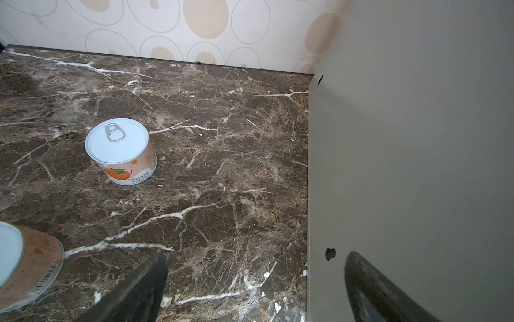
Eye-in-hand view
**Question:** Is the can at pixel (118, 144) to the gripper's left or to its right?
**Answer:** left

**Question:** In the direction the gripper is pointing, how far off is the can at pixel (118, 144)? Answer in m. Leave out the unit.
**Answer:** 0.174

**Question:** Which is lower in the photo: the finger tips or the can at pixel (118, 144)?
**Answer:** the finger tips

